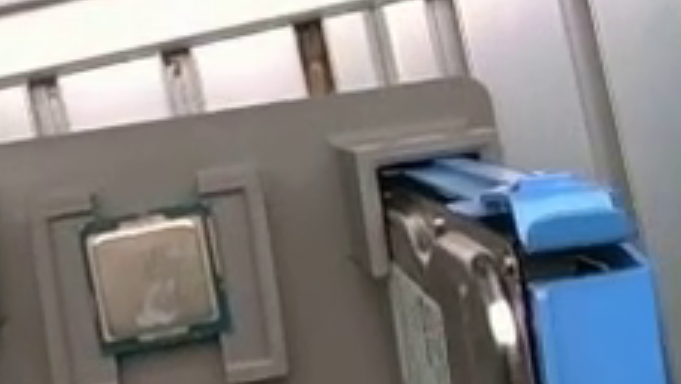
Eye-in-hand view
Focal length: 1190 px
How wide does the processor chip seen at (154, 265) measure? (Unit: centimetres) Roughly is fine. Somewhere near 3 centimetres.
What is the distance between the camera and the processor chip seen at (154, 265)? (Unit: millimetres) Depth: 327 millimetres.
